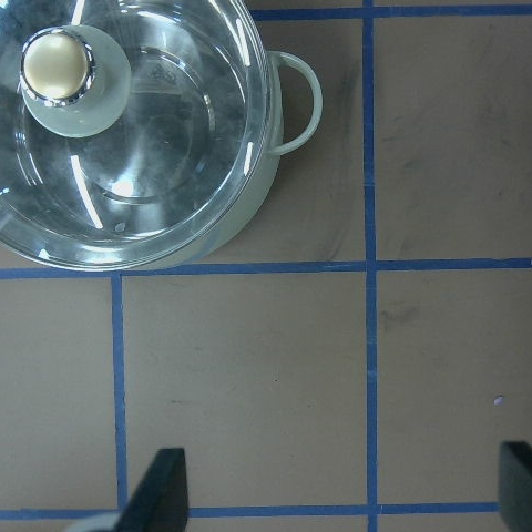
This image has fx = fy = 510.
required lateral move for the pot near (144, 119) ... left
jaw tips to the pot near (144, 119) forward along the gripper's axis ... 0.28 meters
Wrist camera up/down from the gripper axis toward the pot near (144, 119) ... up
